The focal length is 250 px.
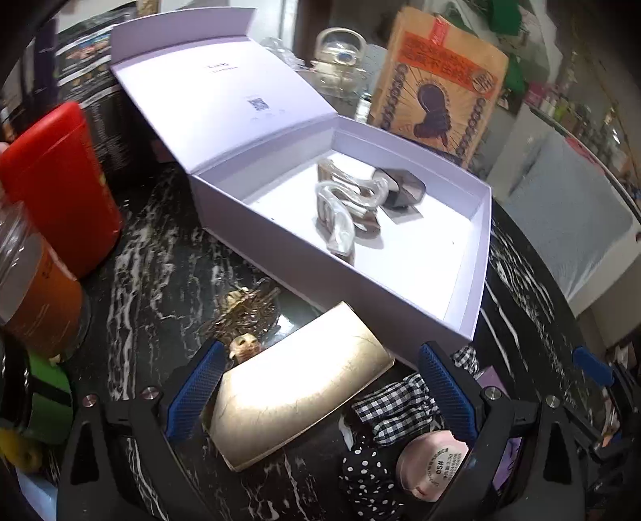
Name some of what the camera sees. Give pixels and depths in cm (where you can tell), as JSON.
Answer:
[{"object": "checked scrunchie", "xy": [397, 405], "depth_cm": 11.8}, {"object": "shiny gold curved plate", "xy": [297, 389], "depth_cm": 10.5}, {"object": "round pink compact", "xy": [431, 467], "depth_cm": 9.1}, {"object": "small smoky grey hair clip", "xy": [401, 188], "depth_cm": 22.0}, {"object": "open pale purple cardboard box", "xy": [473, 257]}]

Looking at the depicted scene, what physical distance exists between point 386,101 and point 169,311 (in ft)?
1.052

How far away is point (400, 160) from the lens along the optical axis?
274 mm

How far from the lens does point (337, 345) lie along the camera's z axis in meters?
0.120

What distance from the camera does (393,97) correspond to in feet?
0.783

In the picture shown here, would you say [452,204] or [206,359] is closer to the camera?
[206,359]

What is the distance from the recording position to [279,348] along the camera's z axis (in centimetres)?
11.5

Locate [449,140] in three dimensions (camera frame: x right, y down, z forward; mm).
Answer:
(174, -177, 263)

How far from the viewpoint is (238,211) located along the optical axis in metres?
0.154

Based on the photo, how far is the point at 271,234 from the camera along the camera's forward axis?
0.149m

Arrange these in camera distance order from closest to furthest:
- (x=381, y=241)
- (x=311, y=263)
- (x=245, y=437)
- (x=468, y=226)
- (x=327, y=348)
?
(x=245, y=437), (x=327, y=348), (x=311, y=263), (x=381, y=241), (x=468, y=226)

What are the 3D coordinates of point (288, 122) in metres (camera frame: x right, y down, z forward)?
(-0.033, -0.159, 0.226)

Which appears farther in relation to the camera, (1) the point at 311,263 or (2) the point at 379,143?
(2) the point at 379,143

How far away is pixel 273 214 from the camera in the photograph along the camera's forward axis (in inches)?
8.72

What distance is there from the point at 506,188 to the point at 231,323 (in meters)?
1.790

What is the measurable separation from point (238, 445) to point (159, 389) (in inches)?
1.78

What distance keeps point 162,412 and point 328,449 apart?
3.98 inches

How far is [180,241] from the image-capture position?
19.5 centimetres
